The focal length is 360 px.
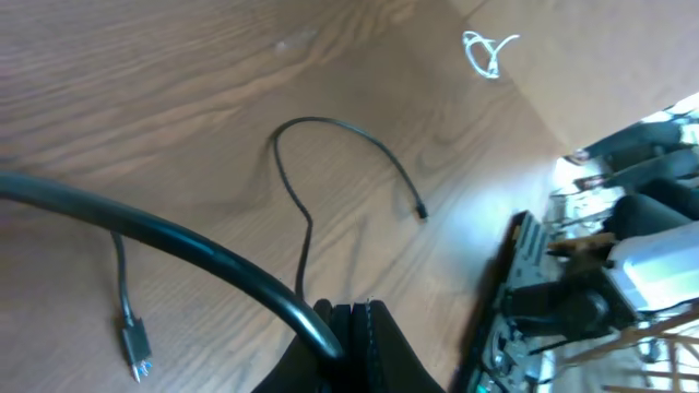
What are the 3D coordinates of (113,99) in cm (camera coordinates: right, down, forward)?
(-20.9, -8.5, 30.7)

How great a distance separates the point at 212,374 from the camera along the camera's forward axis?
0.27 metres

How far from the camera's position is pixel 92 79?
0.30m

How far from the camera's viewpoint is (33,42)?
11.37 inches

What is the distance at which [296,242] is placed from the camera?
0.36 meters

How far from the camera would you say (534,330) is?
0.41 metres

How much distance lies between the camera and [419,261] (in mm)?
442

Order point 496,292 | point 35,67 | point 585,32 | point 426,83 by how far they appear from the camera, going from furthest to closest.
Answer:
point 585,32 → point 426,83 → point 496,292 → point 35,67

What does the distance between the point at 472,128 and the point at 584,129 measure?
0.38 meters

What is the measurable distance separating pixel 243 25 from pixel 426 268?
37.2cm

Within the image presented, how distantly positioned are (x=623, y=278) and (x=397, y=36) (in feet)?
1.61

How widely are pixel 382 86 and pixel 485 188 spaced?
0.782 ft

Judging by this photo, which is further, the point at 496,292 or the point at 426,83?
the point at 426,83

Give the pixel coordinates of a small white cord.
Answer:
[486,52]

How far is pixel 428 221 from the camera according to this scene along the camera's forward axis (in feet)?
1.57

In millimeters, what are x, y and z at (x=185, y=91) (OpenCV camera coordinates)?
(-166, -105, 350)

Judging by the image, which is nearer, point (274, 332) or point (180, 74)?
point (274, 332)

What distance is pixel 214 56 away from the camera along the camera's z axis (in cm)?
38.5
